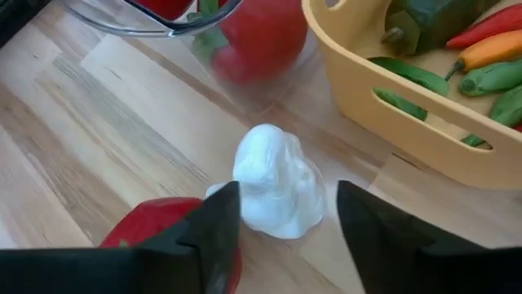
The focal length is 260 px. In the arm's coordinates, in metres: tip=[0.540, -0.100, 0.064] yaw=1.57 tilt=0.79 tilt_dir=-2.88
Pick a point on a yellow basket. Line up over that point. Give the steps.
Yellow basket: pixel (384, 106)
Where the gripper would land: (298, 203)
Gap right in the picture ≈ 0.042 m
Gap up in the picture ≈ 0.037 m
Picture right, in the arm's axes = (cos(yaw), sin(yaw)) = (cos(1.57), sin(1.57)) = (0.001, 1.000)
Picture up, in the arm's axes = (-sin(yaw), cos(yaw)) = (-1.000, 0.001)
Move = gap right × picture right + gap up × picture up = 0.042 × (0.001, 1.000) + 0.037 × (-1.000, 0.001) = (-0.037, 0.042) m
Goal = tip + move = (0.540, -0.100) + (-0.037, 0.042) = (0.503, -0.058) m
Length of the move = √((-0.037)² + 0.042²) = 0.056 m
Lined up to begin with (within 0.02 m)? 0.056 ≥ 0.02, so no
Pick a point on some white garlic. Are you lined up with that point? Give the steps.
White garlic: pixel (274, 176)
Where the gripper would land: (298, 203)
Gap right in the picture ≈ -0.008 m
Gap up in the picture ≈ 0.009 m
Picture right, in the arm's axes = (cos(yaw), sin(yaw)) = (cos(1.57), sin(1.57)) = (0.001, 1.000)
Picture up, in the arm's axes = (-sin(yaw), cos(yaw)) = (-1.000, 0.001)
Move = gap right × picture right + gap up × picture up = -0.008 × (0.001, 1.000) + 0.009 × (-1.000, 0.001) = (-0.009, -0.008) m
Goal = tip + move = (0.540, -0.100) + (-0.009, -0.008) = (0.531, -0.108) m
Length of the move = √((-0.009)² + (-0.008)²) = 0.012 m
Lined up (within 0.02 m)? 0.012 < 0.02, so yes
